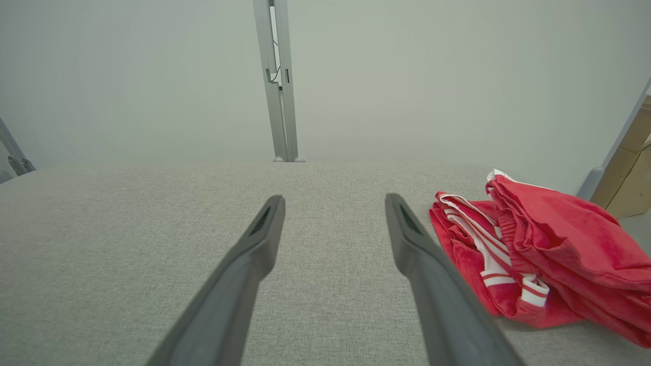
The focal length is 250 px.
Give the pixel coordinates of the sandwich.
No sandwich in view

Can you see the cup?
Nope

